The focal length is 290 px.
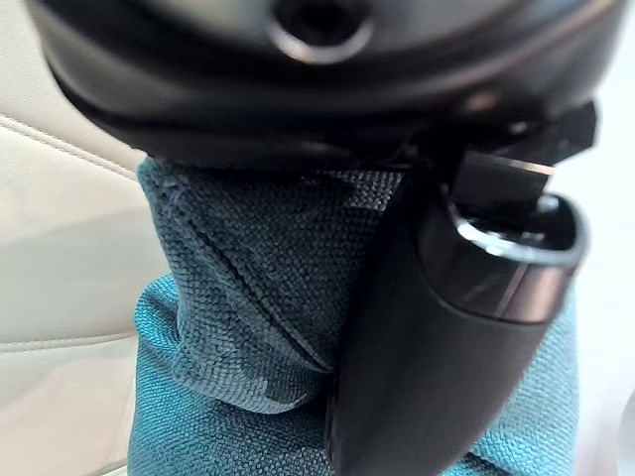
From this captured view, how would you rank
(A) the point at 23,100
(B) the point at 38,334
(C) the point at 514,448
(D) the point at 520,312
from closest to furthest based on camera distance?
(D) the point at 520,312, (C) the point at 514,448, (A) the point at 23,100, (B) the point at 38,334

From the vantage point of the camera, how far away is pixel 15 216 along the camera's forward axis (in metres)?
0.245

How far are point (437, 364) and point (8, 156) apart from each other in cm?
34.4

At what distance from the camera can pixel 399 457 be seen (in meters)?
0.059

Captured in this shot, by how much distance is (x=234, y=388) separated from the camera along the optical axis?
64 millimetres

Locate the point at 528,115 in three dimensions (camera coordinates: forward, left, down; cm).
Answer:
(5.1, -3.4, -2.4)

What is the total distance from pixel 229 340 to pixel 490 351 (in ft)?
0.159

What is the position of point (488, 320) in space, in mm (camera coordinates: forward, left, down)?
(46, -25, 11)

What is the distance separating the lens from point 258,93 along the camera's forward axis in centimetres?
4.7

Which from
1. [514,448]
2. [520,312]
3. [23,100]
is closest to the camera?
[520,312]

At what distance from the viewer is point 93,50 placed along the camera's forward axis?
0.043 metres

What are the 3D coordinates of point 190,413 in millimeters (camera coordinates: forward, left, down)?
(82, 39, 44)

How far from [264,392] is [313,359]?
1.4 cm

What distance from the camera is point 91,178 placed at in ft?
0.952

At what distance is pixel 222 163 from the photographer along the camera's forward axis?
0.058 meters

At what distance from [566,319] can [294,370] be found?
62mm

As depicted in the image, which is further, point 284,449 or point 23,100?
point 23,100

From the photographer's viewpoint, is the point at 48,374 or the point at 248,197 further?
the point at 48,374

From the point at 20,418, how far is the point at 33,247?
0.571 feet

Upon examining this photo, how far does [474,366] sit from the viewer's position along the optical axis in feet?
0.161

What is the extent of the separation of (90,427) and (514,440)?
1.531 feet

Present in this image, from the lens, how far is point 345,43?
0.042 metres

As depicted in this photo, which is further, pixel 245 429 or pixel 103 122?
pixel 245 429
